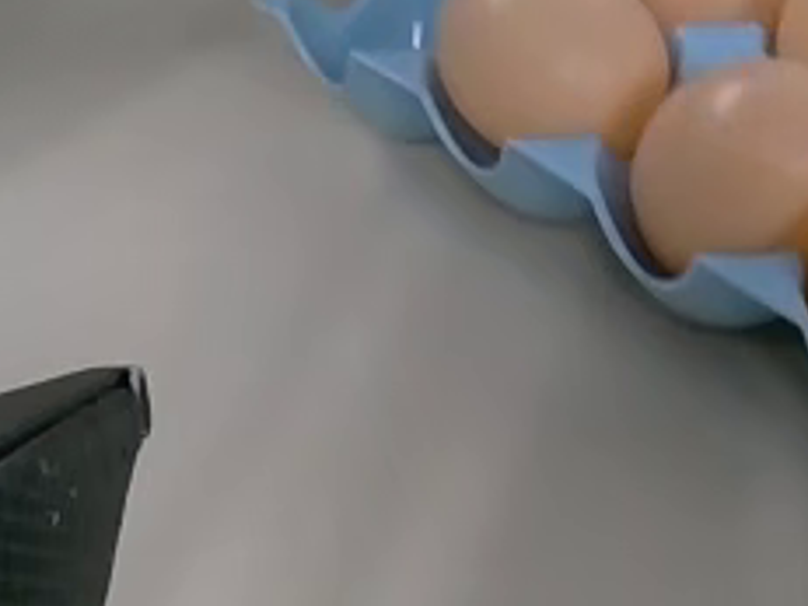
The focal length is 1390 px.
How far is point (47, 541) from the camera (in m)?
0.084
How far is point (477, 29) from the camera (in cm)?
27.5
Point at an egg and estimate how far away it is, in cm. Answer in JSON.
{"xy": [757, 145], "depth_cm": 25.1}
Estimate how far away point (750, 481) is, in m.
0.246
